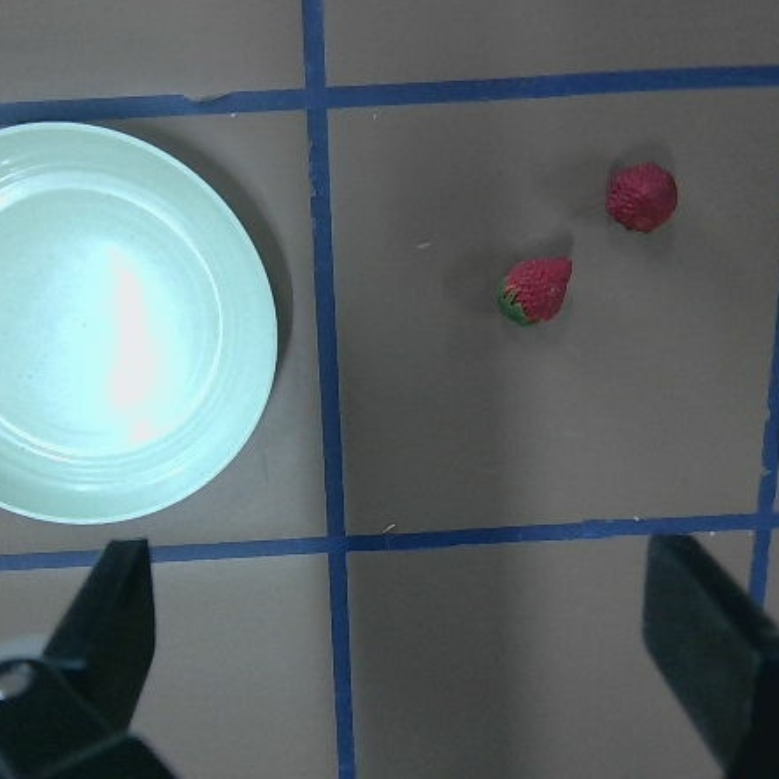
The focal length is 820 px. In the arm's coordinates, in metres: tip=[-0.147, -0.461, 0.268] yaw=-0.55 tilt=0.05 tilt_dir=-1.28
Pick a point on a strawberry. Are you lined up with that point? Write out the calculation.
Strawberry: at (532, 292)
Spot straight below the gripper: (353, 305)
Gap right in the picture ≈ 0.087 m
Gap up in the picture ≈ 0.010 m
Picture right, in the arm's axes = (cos(yaw), sin(yaw)) = (cos(-0.55), sin(-0.55)) = (0.853, -0.523)
Picture up, in the arm's axes = (-sin(yaw), cos(yaw)) = (0.523, 0.853)
Move = gap right × picture right + gap up × picture up = 0.087 × (0.853, -0.523) + 0.010 × (0.523, 0.853) = (0.079, -0.037) m
Target = tip + move = (-0.147, -0.461) + (0.079, -0.037) = (-0.068, -0.498) m
Distance to move = √(0.079² + (-0.037)²) = 0.087 m
Lined up (within 0.02 m)? 0.087 ≥ 0.02, so no
